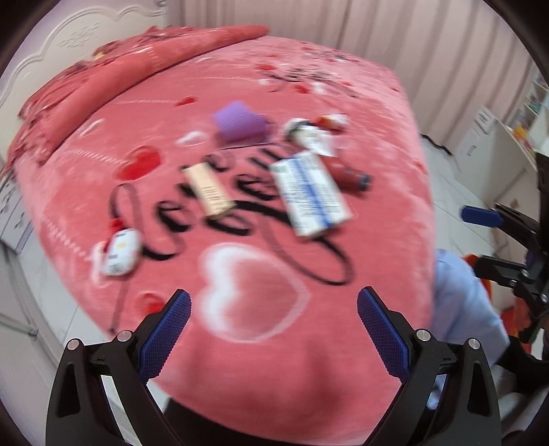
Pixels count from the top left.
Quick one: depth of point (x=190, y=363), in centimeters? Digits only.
15.9
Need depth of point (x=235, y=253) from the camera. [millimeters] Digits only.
219
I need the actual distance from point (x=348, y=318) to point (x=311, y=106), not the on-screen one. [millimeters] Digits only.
431
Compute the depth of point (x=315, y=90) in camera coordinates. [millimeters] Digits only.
460
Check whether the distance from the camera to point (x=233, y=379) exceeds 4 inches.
Yep.
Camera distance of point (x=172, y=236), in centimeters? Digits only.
22.3
